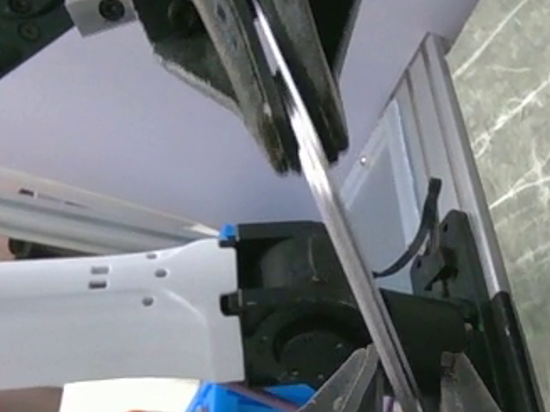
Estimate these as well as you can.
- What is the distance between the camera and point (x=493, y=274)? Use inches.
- 16.9 in
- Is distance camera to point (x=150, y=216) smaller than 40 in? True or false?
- true
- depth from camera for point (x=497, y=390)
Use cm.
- 38.2 cm
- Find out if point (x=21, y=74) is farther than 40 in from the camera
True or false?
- false
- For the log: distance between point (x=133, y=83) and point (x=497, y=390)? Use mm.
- 416 mm
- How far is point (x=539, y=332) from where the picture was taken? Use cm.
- 37.6 cm
